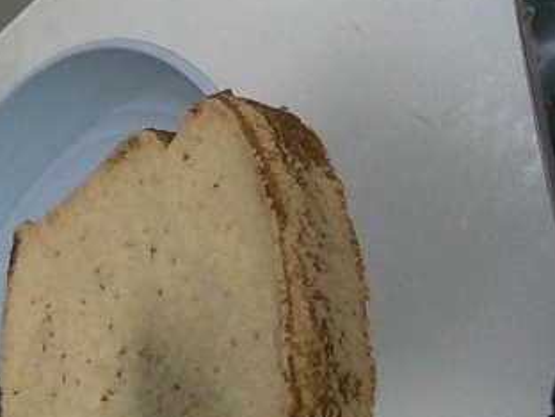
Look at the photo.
[request] Estimate the distance between the camera and the bread at x=185, y=376. Answer in a sentence.
[reply] Seen from the camera, the bread at x=185, y=376 lies at a depth of 11.3 cm.
[request] Need the closer of the point at x=137, y=337 and the point at x=251, y=54 to the camera. Answer in a sentence.
[reply] Between the point at x=251, y=54 and the point at x=137, y=337, the nearer to the camera turns out to be the point at x=137, y=337.
[request] Of the two, the point at x=155, y=287 and the point at x=500, y=346, which one is farther back? Answer in a sentence.
[reply] Of the point at x=155, y=287 and the point at x=500, y=346, the camera is farther from the point at x=500, y=346.
